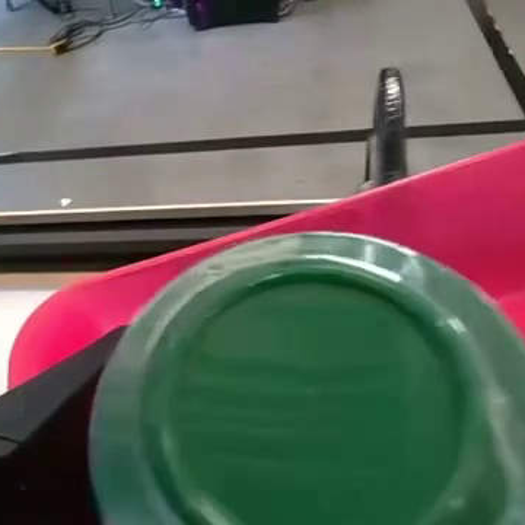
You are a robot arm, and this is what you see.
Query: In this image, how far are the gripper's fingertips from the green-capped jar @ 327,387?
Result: 4.2 centimetres.
